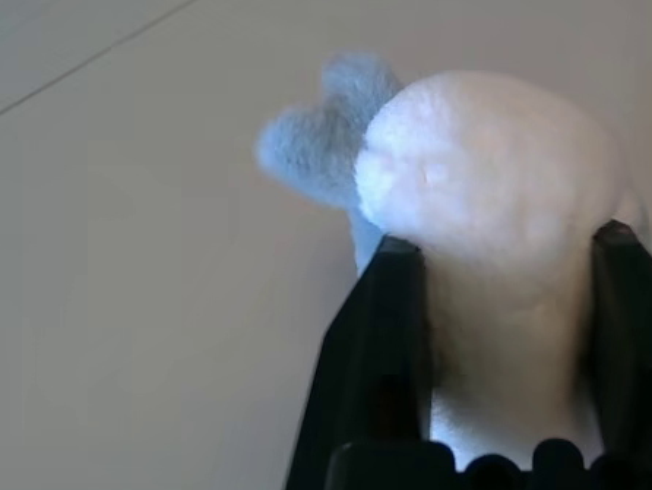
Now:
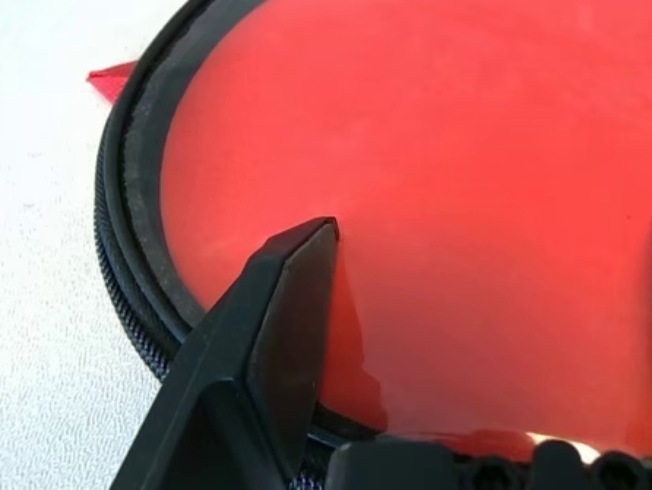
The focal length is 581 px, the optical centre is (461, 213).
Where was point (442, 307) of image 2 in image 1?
out of view
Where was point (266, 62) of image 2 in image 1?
out of view
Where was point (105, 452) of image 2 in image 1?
out of view
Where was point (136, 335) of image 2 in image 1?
out of view
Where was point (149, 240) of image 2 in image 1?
out of view
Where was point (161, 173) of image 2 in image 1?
out of view
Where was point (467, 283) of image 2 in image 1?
out of view
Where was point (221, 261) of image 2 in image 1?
out of view
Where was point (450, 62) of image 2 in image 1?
out of view
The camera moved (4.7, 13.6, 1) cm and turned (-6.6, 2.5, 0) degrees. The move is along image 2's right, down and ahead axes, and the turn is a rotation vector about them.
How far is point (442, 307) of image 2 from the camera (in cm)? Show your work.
In image 1: out of view, so can't triangulate
Depth by eye ≈ 12.5 cm
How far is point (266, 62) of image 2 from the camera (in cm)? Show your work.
In image 1: out of view, so can't triangulate
Depth by eye ≈ 16.2 cm
